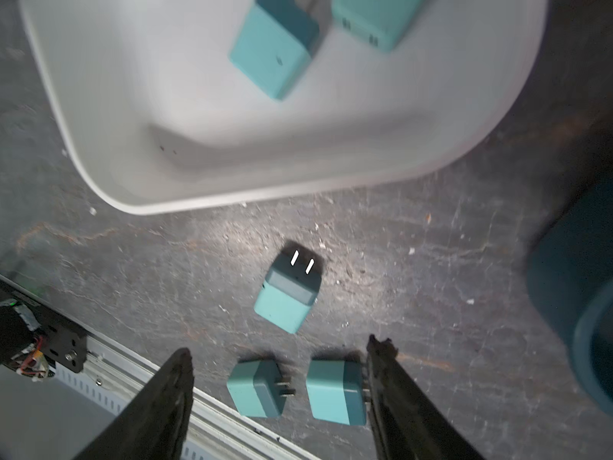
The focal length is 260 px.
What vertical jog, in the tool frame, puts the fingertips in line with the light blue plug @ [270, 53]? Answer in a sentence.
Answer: Shift 0.106 meters up.
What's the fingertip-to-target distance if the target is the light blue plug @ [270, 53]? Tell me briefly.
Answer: 0.163 meters away.
